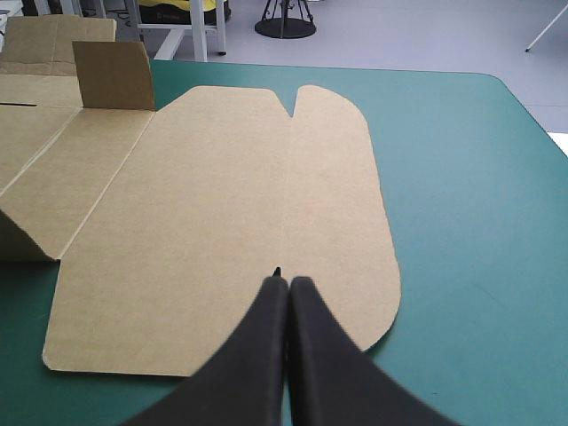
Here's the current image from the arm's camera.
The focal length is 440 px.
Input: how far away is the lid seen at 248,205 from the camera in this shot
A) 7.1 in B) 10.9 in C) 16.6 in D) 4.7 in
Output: C) 16.6 in
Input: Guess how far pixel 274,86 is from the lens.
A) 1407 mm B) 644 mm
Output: B) 644 mm
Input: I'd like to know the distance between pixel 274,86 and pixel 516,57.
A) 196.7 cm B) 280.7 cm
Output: B) 280.7 cm
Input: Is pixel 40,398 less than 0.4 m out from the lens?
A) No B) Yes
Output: B) Yes
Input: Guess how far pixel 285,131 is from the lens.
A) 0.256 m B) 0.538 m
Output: B) 0.538 m
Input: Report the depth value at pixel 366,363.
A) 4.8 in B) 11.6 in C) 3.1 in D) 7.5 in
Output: C) 3.1 in
